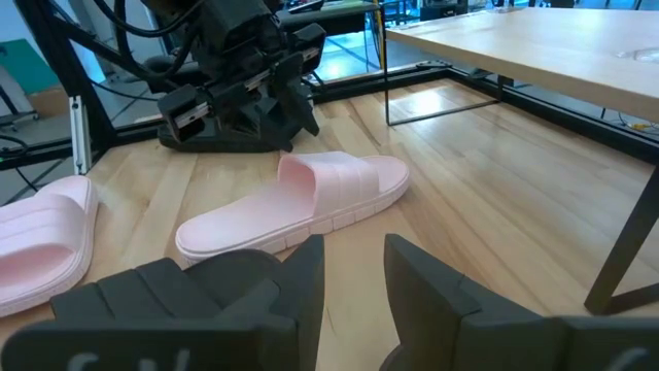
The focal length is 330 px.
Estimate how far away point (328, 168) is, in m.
0.327
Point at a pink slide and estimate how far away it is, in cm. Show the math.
Location: (335, 187)
Endpoints: (176, 243), (398, 159)
Size in the image = sqrt((398 - 176)^2 + (243 - 159)^2) = 237 px
Real size ≈ 25.3 cm
Distance from the camera = focal length * real size / size in the image = 330 * 25.3 / 237 = 35.2 cm
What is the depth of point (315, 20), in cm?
92.8
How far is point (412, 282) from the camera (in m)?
0.080
